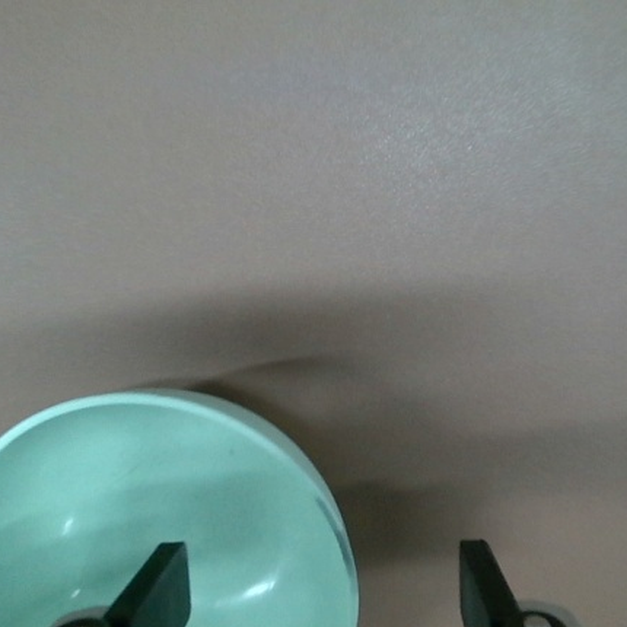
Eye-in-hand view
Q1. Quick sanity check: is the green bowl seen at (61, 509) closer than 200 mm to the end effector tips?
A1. Yes

